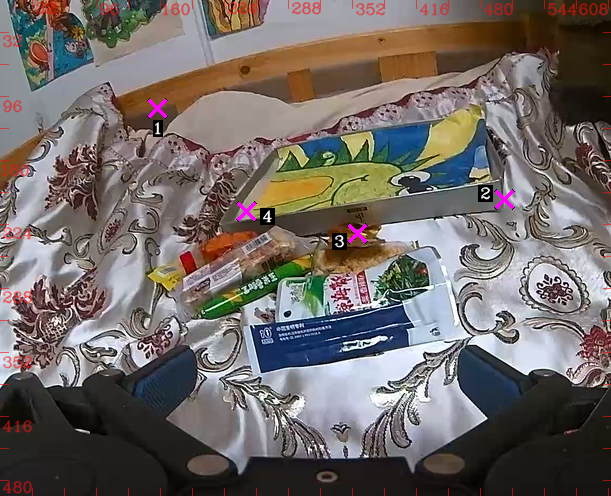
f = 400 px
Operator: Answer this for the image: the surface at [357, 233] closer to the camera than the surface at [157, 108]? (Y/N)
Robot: Y
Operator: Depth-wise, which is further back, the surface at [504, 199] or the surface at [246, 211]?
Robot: the surface at [246, 211]
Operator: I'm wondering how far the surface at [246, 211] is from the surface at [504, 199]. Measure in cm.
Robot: 36 centimeters
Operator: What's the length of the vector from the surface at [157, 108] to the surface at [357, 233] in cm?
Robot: 65 centimeters
